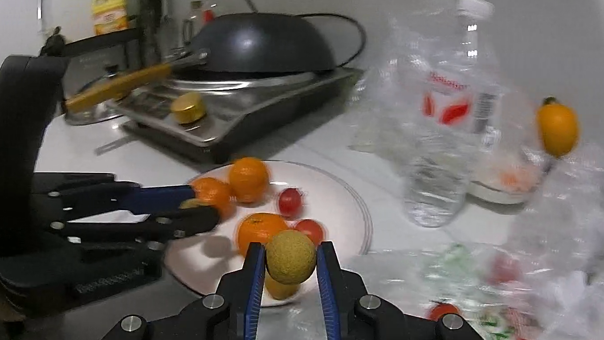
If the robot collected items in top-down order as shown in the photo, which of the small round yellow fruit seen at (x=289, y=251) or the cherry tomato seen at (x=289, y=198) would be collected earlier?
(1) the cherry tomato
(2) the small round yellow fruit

1

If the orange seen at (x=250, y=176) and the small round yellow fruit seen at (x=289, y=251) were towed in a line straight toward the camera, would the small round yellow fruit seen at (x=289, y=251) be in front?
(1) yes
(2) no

1

